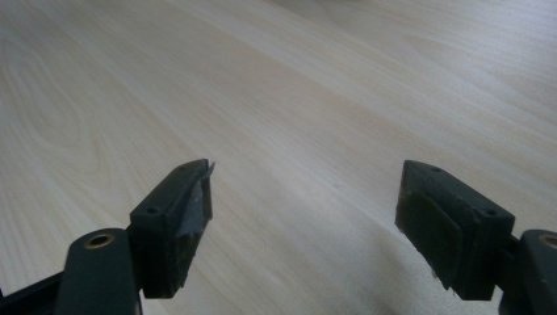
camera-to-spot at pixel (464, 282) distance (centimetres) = 6.8
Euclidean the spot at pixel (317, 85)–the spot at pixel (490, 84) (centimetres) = 9.5
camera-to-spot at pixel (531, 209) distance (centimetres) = 12.1
